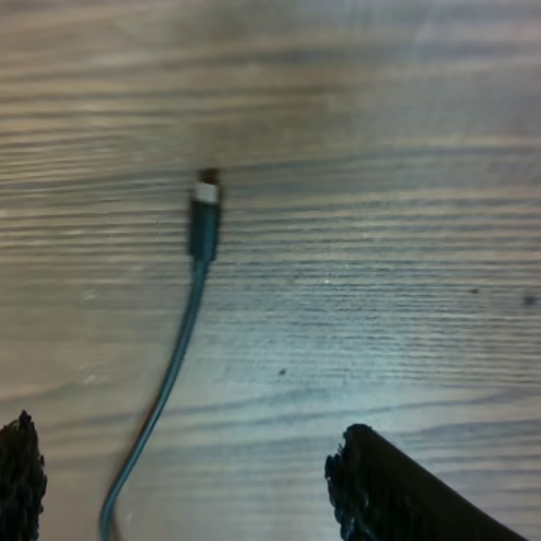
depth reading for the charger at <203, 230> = 17 cm.
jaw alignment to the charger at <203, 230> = 0 cm right and 1 cm up.
